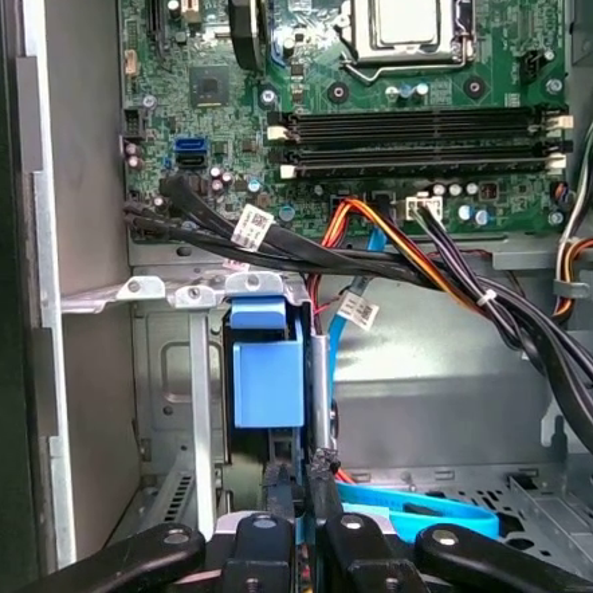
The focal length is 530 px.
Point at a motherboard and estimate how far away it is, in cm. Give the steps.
Position in the image: (299, 79)
Endpoints: (124, 93), (565, 93)
Size in pixels = 565 − 124 = 441 px
True size ≈ 24.3 cm
Depth = focal length × true size ÷ size in pixels = 530 × 24.3 ÷ 441 = 29.2 cm
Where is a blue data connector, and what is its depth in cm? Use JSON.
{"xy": [368, 495], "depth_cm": 19.5}
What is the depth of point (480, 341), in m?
0.31
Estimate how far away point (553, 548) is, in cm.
24.8
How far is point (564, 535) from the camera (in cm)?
25.4
